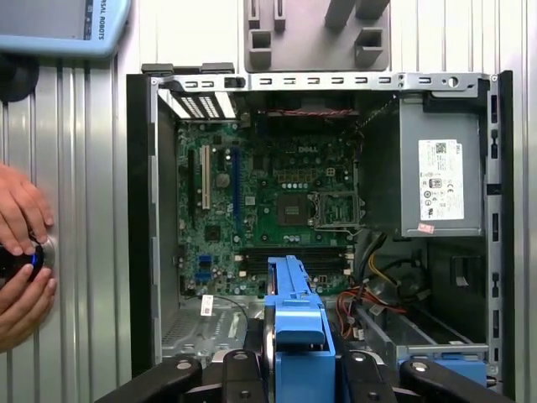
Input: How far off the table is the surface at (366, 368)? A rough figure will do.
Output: 15 in
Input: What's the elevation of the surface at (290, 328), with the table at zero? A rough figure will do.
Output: 14 in
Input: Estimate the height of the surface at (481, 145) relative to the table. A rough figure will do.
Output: 6 in
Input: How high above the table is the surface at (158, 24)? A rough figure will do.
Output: 0 in
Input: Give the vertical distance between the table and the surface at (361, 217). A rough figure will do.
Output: 2 in
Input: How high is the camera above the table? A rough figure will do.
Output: 19 in
